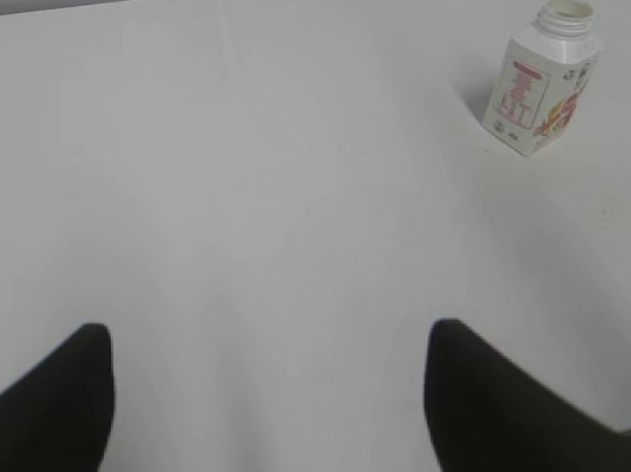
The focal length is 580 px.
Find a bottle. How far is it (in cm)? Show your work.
Pixel: (551, 56)
Endpoints: (510, 144), (576, 0)
Apparent size = sqrt((576 - 510)^2 + (144 - 0)^2) = 158 px
Real size ≈ 11.7 cm
Distance = focal length * real size / apparent size = 580 * 11.7 / 158 = 42.9 cm
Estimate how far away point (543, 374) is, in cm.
35.2
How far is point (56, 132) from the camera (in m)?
0.53
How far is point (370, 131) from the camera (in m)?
0.51
